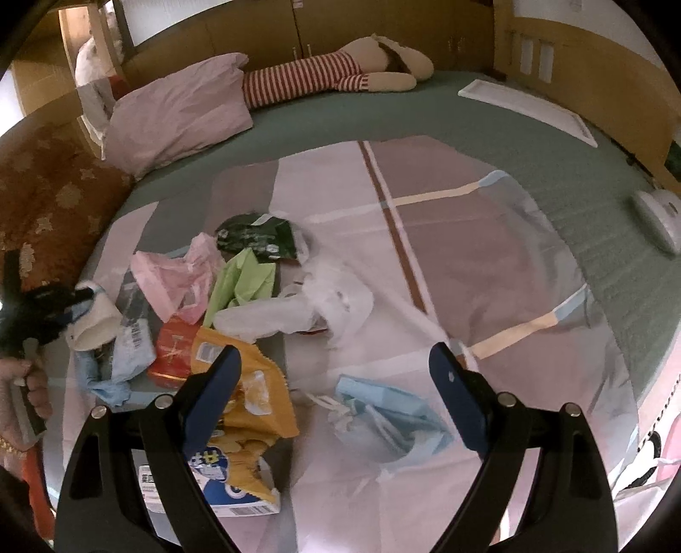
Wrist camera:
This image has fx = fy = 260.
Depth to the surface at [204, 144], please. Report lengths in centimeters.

That's 55.0 centimeters.

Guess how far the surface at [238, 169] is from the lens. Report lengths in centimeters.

It's roughly 44.2 centimeters from the lens.

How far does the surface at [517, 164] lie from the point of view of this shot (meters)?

The camera is 0.354 meters from the surface at [517, 164].

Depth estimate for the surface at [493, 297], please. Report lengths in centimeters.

Estimated at 21.8 centimeters.

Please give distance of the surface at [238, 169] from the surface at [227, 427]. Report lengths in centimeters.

~44.0 centimeters

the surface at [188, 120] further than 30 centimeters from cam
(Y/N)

Y.

